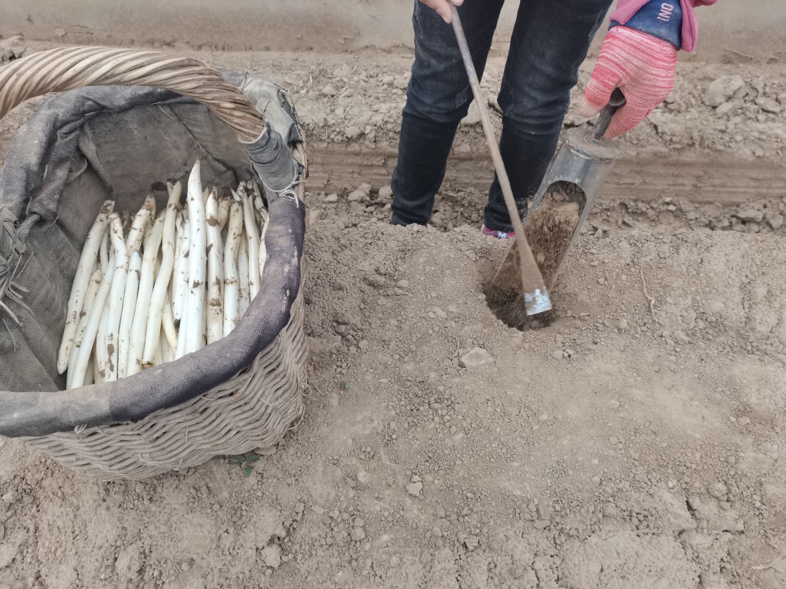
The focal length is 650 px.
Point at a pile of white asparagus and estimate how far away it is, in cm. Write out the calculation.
Location: (163, 282)
Edges: (57, 370), (260, 197)
Size in pixels = √((260 − 57)² + (370 − 197)²) = 267 px
Real size ≈ 34.6 cm
Depth = focal length × real size ÷ size in pixels = 650 × 34.6 ÷ 267 = 84.2 cm
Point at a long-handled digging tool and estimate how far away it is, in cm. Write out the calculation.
Location: (526, 256)
Edges: (453, 6), (540, 310)
Size in pixels = √((540 − 453)² + (310 − 6)²) = 316 px
Real size ≈ 38.8 cm
Depth = focal length × real size ÷ size in pixels = 650 × 38.8 ÷ 316 = 79.8 cm
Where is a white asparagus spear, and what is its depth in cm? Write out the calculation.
Location: (195, 263)
Edges: (193, 351), (198, 158)
Size in pixels = √((198 − 193)² + (351 − 158)²) = 193 px
Real size ≈ 24.7 cm
Depth = focal length × real size ÷ size in pixels = 650 × 24.7 ÷ 193 = 83.2 cm
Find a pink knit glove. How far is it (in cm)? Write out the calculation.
Location: (631, 76)
Edges: (604, 136), (652, 36)
Size in pixels = √((652 − 604)² + (136 − 36)²) = 111 px
Real size ≈ 13.1 cm
Depth = focal length × real size ÷ size in pixels = 650 × 13.1 ÷ 111 = 76.7 cm
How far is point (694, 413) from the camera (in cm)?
84.5
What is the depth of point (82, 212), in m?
0.900
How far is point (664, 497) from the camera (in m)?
0.782
